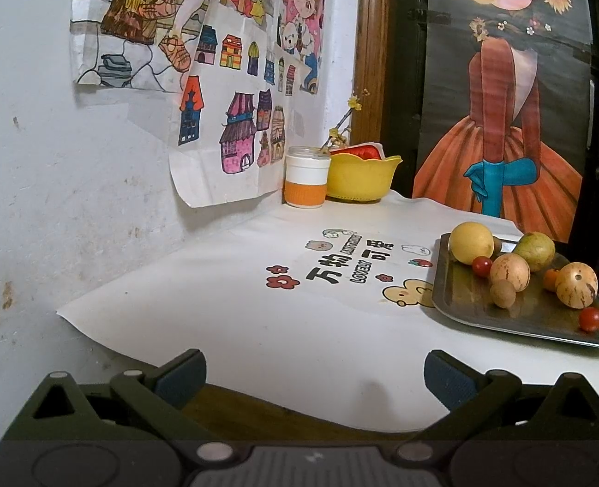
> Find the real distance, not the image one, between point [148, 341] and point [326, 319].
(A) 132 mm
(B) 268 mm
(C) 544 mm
(A) 132 mm
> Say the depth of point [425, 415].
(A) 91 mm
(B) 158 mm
(B) 158 mm
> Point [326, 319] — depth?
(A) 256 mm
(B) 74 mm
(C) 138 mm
(A) 256 mm
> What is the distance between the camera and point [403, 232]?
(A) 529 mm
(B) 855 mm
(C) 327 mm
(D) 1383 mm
(A) 529 mm
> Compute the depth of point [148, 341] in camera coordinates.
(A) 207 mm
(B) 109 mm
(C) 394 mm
(A) 207 mm
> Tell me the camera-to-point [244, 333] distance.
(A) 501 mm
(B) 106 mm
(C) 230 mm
(C) 230 mm
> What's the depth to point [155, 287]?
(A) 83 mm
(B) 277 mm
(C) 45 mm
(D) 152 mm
(B) 277 mm
